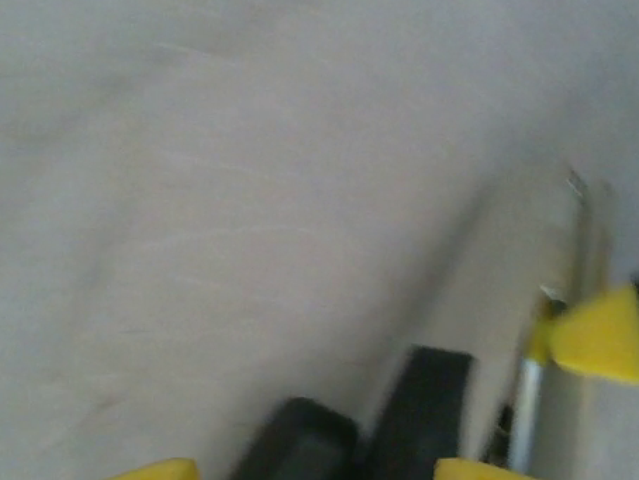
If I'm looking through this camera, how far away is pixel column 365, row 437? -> 17.4 cm
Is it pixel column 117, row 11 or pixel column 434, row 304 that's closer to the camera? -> pixel column 117, row 11
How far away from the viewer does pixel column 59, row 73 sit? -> 16.5 cm
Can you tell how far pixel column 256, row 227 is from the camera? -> 18.7 cm
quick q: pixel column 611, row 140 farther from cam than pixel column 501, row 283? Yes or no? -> yes
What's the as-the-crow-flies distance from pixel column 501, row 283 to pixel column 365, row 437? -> 7.4 cm
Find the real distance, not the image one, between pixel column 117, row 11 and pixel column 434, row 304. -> 14.8 cm
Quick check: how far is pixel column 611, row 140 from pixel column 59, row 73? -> 22.9 cm
